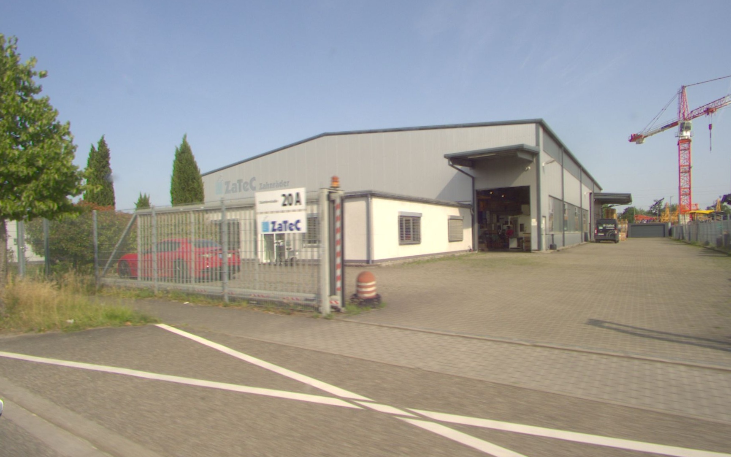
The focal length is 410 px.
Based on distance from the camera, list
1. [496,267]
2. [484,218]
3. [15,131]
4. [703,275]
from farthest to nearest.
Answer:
1. [484,218]
2. [496,267]
3. [703,275]
4. [15,131]

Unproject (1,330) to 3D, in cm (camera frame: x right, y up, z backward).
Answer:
(-576, -156, -658)

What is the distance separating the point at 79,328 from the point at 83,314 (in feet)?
1.70

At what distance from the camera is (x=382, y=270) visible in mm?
15460

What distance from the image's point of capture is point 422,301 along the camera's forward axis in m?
8.44

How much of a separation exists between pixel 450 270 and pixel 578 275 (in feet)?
14.2

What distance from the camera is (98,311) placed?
7.37m

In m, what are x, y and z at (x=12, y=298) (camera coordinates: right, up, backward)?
(-6.23, -1.20, -7.34)

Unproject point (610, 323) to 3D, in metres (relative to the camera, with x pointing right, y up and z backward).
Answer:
(3.78, -1.40, -6.30)

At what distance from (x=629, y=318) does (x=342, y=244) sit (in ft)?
16.0

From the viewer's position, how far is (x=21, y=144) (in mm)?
8120

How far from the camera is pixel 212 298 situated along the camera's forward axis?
9.07 metres

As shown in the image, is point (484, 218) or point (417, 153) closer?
point (417, 153)

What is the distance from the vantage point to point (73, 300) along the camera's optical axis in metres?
7.72

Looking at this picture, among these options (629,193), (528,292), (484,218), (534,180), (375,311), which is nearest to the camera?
(375,311)

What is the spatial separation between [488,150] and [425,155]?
722cm

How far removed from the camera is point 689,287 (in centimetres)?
1022

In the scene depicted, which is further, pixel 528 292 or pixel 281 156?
pixel 281 156

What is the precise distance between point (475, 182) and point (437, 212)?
598 cm

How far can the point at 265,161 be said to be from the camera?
38026 millimetres

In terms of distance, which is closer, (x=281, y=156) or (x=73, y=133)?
(x=73, y=133)

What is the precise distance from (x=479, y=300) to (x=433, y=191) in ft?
67.9

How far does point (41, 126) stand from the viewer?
803 cm
